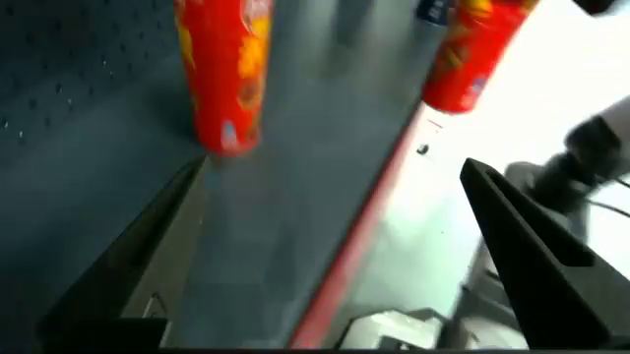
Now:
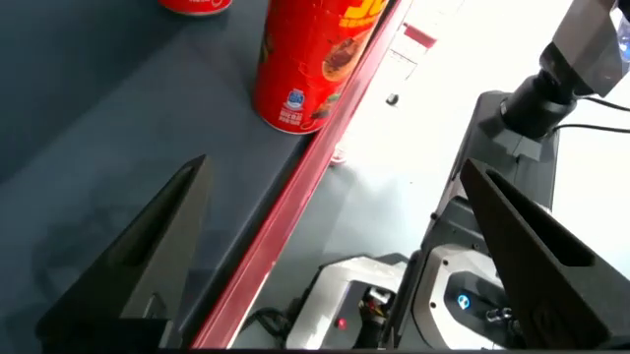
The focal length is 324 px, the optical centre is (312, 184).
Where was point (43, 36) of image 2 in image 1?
[147, 157]
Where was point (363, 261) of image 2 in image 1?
[394, 315]
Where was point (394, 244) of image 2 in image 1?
[426, 297]
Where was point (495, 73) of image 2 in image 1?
[529, 122]
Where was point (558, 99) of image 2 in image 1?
[583, 180]
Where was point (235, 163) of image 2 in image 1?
[290, 265]
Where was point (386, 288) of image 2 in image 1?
[417, 345]
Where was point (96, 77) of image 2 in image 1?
hidden
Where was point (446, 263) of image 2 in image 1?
[474, 337]
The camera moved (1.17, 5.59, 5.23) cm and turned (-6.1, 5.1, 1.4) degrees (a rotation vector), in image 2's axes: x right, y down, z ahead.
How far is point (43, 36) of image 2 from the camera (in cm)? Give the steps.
In image 1: (147, 157)
Lens distortion: small
Without the rotation = (147, 157) rotated by (6.1, -5.1, -1.4) degrees = (105, 124)
Parallax in y = 124 − 36 = 88 px
Pixels from centre = 124 − 184 = -60 px
Depth = (focal length × move down − pixels from centre × move ahead) ÷ parallax = (324 × 5.59 − (-60) × 5.23) ÷ 88 = (1811.16 − (-313.8)) ÷ 88 = 2124.96 ÷ 88 = 24.1 cm
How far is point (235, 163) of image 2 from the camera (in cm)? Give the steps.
In image 1: (290, 265)
Lens distortion: small
Without the rotation = (290, 265) rotated by (6.1, -5.1, -1.4) degrees = (263, 231)
Parallax in y = 231 − 163 = 68 px
Pixels from centre = 231 − 184 = 47 px
Depth = (focal length × move down − pixels from centre × move ahead) ÷ parallax = (324 × 5.59 − 47 × 5.23) ÷ 68 = (1811.16 − 245.81) ÷ 68 = 1565.35 ÷ 68 = 23.0 cm
